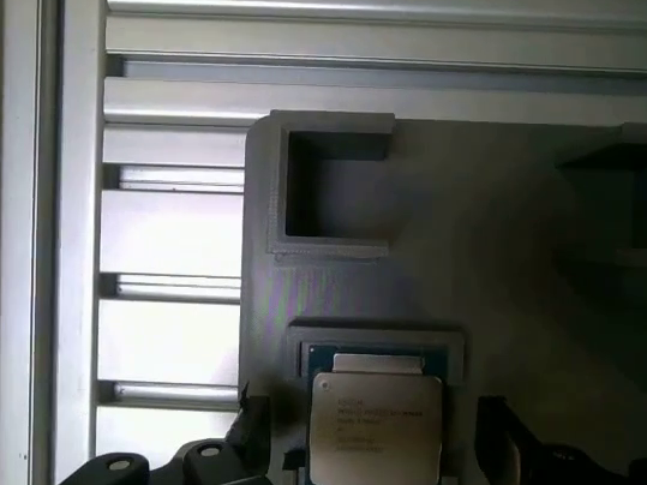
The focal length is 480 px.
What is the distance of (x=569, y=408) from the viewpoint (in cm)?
16.0

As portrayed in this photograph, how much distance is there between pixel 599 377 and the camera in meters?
0.160

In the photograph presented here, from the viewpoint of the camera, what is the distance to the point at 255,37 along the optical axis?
17.2cm

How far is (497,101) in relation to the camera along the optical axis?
0.167 m

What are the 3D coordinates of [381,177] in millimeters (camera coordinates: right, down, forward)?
(20, -22, 164)

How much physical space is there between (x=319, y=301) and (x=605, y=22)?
142 millimetres

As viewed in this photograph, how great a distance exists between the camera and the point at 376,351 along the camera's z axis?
151mm

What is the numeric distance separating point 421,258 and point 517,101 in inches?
2.58

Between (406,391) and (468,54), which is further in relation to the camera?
(468,54)

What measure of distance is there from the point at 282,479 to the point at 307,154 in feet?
0.357

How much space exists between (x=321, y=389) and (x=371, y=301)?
0.112 feet

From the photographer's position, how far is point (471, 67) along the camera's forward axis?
0.557 feet

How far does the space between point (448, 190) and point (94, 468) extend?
0.424 feet

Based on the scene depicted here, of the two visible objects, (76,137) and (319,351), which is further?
(76,137)

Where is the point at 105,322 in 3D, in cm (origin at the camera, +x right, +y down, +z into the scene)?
(-8.0, 2.9, 17.4)

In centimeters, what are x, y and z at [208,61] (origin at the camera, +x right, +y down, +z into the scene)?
(-4.2, -6.5, 17.5)

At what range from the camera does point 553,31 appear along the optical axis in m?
0.168

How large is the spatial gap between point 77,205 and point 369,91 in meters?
0.113

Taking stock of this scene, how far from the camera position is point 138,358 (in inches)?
6.82

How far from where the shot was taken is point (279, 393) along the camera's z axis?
0.162m
